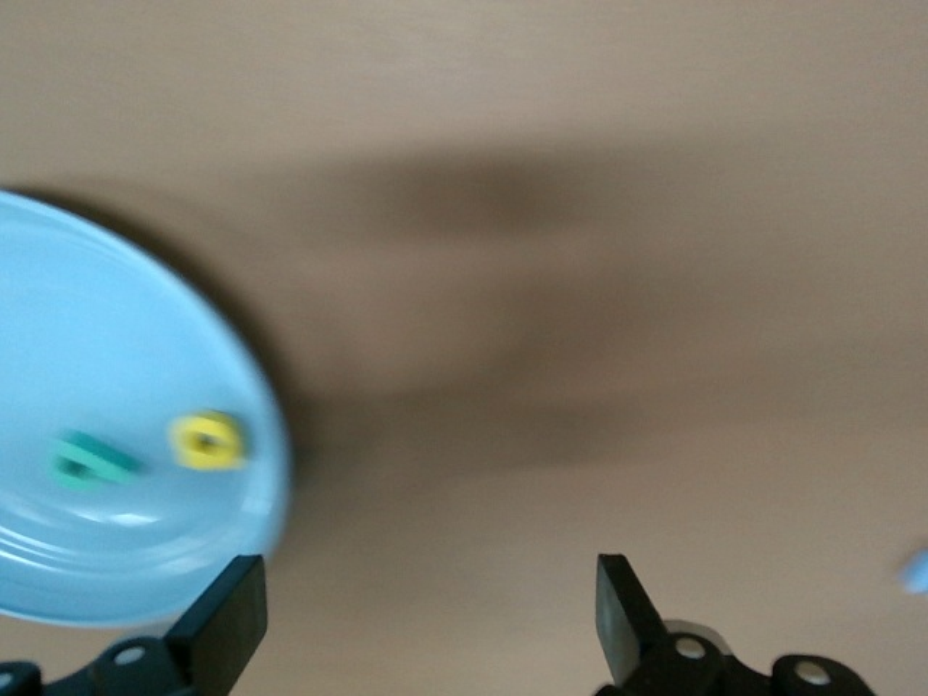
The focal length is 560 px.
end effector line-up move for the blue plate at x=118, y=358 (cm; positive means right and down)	(-13.3, -5.5)
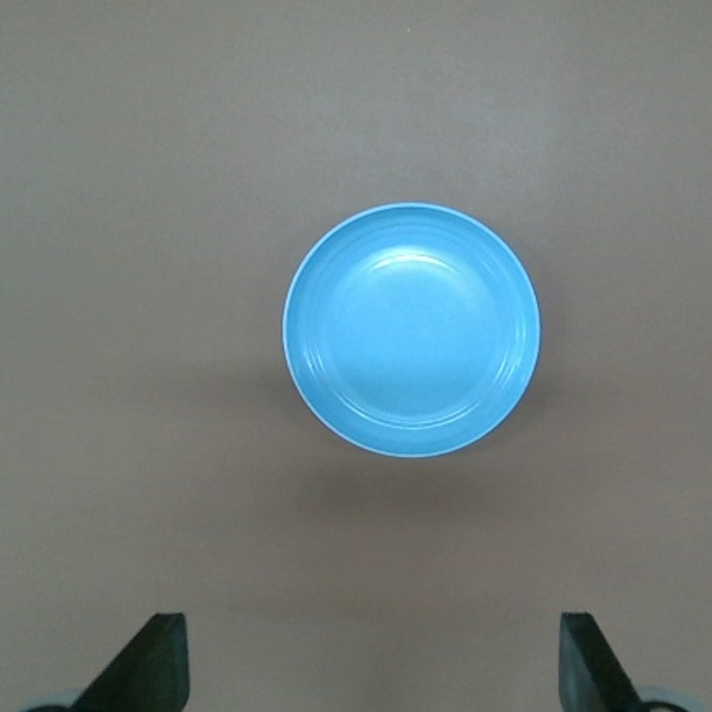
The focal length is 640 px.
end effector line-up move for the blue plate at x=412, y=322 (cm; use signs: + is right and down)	(+0.8, -8.4)
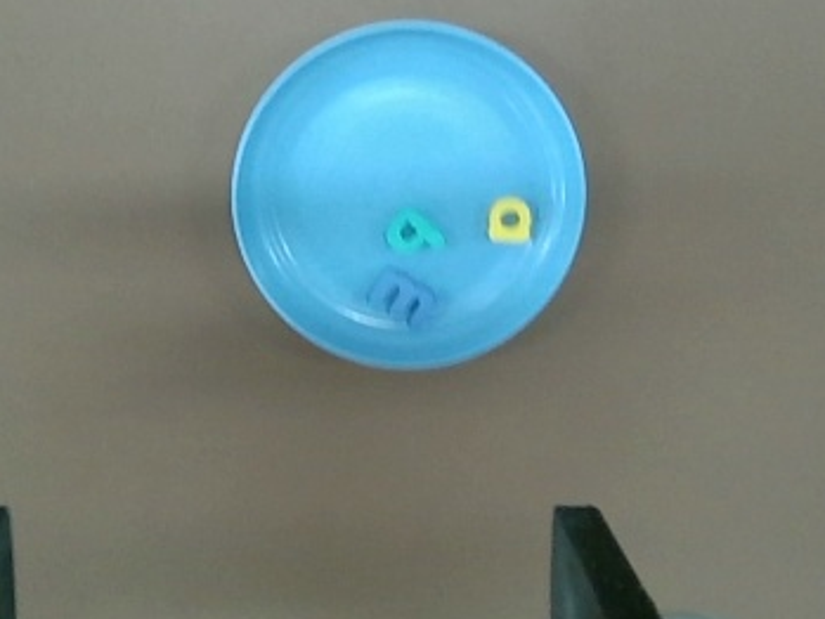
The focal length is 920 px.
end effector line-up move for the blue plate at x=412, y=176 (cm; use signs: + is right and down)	(+5.0, -3.2)
